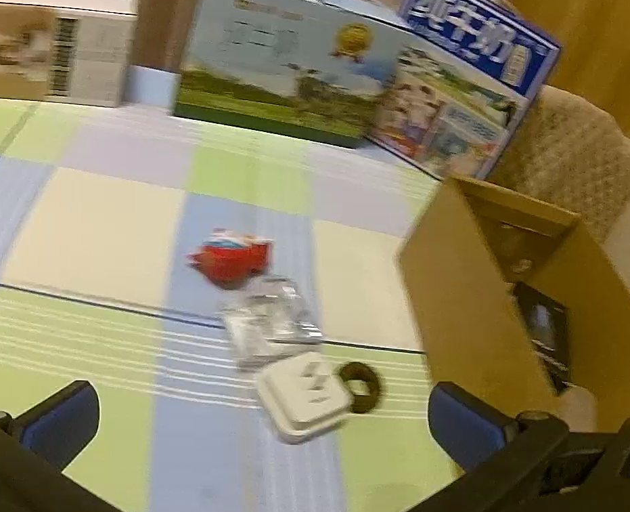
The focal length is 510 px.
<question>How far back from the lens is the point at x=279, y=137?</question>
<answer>Close to 67.9 cm.</answer>
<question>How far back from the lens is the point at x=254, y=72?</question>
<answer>Close to 60.5 cm.</answer>
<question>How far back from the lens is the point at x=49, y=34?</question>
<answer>Close to 48.8 cm.</answer>
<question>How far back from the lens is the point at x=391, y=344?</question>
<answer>Close to 48.1 cm.</answer>
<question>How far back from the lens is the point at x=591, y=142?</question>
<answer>Close to 84.1 cm.</answer>
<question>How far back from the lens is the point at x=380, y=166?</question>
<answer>Close to 72.8 cm.</answer>
